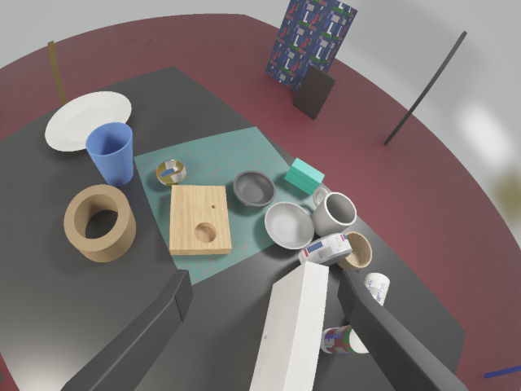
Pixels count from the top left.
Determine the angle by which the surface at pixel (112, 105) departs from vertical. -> 69°
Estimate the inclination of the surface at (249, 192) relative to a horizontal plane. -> 0°
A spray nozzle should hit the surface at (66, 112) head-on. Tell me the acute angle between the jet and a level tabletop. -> 67°
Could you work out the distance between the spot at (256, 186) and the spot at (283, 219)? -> 8 centimetres
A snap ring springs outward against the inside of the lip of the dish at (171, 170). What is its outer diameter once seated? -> 5 centimetres
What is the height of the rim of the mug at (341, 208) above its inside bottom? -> 5 centimetres
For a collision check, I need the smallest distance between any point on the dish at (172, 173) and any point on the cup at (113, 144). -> 5 centimetres
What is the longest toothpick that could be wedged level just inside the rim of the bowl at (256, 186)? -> 7 centimetres
